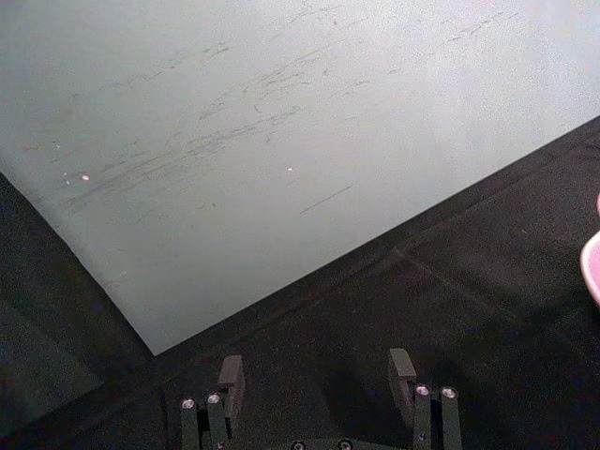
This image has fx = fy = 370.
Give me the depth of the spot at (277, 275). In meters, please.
Roughly 0.784 meters.
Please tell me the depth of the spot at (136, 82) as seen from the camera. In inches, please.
Depth: 23.2 inches.
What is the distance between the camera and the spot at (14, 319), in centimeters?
53.8 centimeters.
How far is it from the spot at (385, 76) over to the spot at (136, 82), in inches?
Somewhere around 18.0 inches.
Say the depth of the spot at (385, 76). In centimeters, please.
Roughly 72.8 centimeters from the viewpoint.
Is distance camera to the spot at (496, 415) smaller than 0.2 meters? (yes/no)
no
